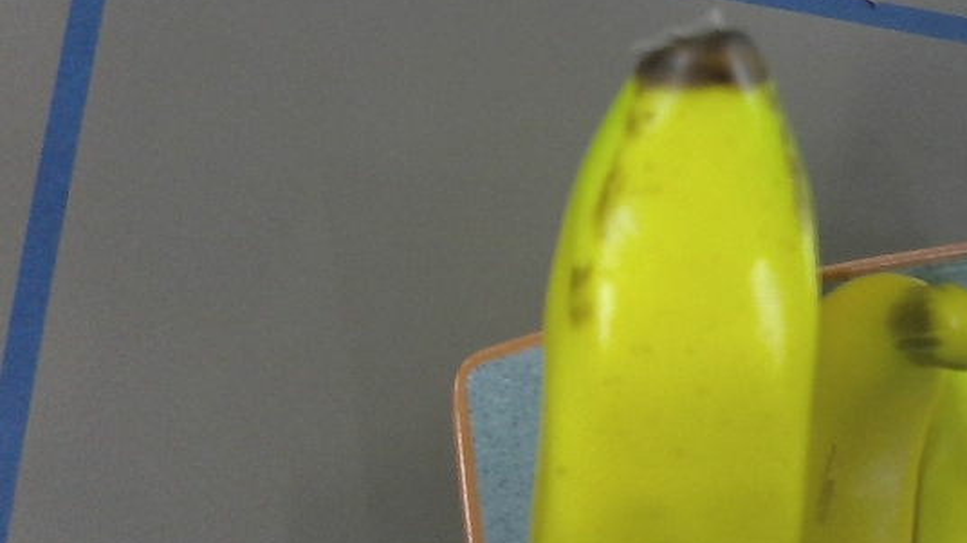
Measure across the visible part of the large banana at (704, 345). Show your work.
Real span ~ 3.9 cm
Opposite edges: (546, 336), (812, 352)
Span in pixels = sqrt((812 - 546)**2 + (352 - 336)**2) = 266 px
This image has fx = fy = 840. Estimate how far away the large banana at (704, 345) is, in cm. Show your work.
Distance = focal length * real span / span in pixels = 840 * 3.9 / 266 = 12.3 cm
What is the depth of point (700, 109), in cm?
12.2
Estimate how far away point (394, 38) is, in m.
0.287
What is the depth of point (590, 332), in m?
0.118
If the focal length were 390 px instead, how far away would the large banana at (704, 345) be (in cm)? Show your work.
Distance = focal length * real span / span in pixels = 390 * 3.9 / 266 = 5.7 cm
